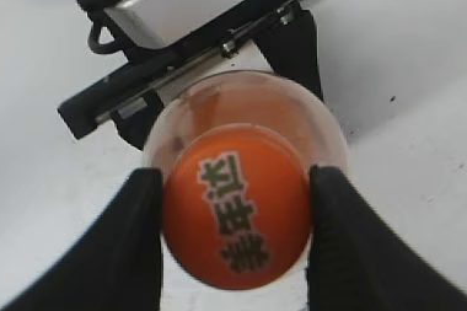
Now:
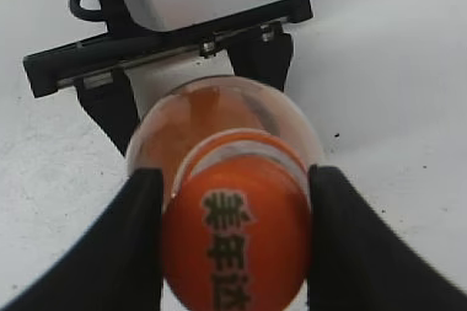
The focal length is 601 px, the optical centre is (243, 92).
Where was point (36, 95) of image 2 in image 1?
[77, 137]
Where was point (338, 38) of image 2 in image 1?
[365, 0]
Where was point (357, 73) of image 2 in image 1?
[394, 29]
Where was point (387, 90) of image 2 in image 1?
[431, 38]
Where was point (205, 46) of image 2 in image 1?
[225, 46]
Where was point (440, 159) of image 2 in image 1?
out of view
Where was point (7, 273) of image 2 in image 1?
hidden
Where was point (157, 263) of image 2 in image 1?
on the gripper
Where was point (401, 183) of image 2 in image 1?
out of view
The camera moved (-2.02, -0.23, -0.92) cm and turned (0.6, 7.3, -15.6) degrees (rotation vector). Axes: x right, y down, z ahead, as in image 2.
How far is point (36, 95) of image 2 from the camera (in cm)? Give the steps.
Match in image 1: (77, 137)
Lens distortion: small
Corrected for the turn = (77, 137) rotated by (-0.6, -7.3, 15.6) degrees = (-15, 86)
Parallax in x = -15 − 36 = -51 px
Pixels from centre = -15 − 243 = -258 px
Depth = (focal length × move right − pixels from centre × move ahead) ÷ parallax = (601 × (-2.02) − (-258) × (-0.92)) ÷ (-51) = (-1214.02 − 237.36) ÷ (-51) = -1451.38 ÷ (-51) = 28.5 cm
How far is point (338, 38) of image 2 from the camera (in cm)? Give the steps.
Match in image 1: (365, 0)
Lens distortion: small
Corrected for the turn = (365, 0) rotated by (-0.6, -7.3, 15.6) degrees = (307, 33)
Parallax in x = 307 − 338 = -31 px
Pixels from centre = 307 − 243 = 64 px
Depth = (focal length × move right − pixels from centre × move ahead) ÷ parallax = (601 × (-2.02) − 64 × (-0.92)) ÷ (-31) = (-1214.02 − (-58.88)) ÷ (-31) = -1155.14 ÷ (-31) = 37.3 cm
